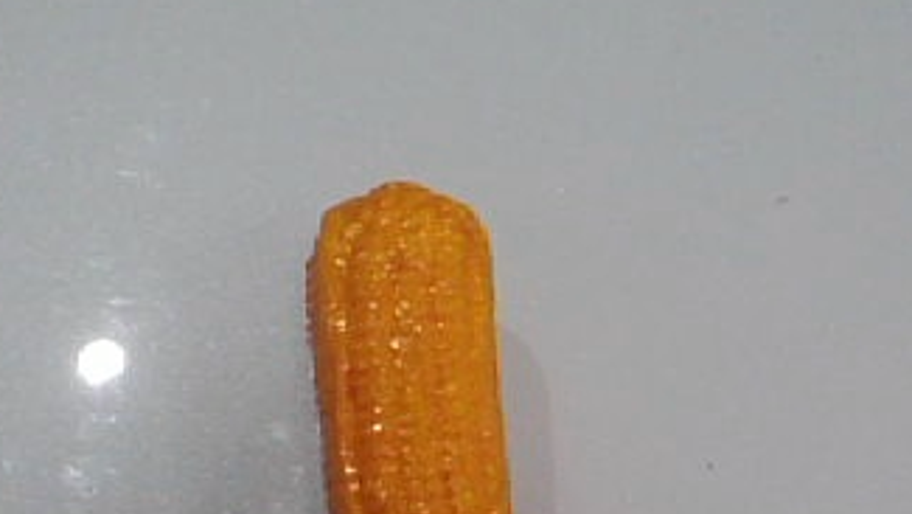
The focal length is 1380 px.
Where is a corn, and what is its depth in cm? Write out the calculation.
Location: (399, 271)
Endpoints: (330, 482), (506, 467)
Apparent span = √((506 - 330)² + (482 - 467)²) = 177 px
Actual span ≈ 3.9 cm
Distance = focal length · actual span / apparent span = 1380 · 3.9 / 177 = 30.4 cm
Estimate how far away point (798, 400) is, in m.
0.35
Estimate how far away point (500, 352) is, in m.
0.36
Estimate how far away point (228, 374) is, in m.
0.35
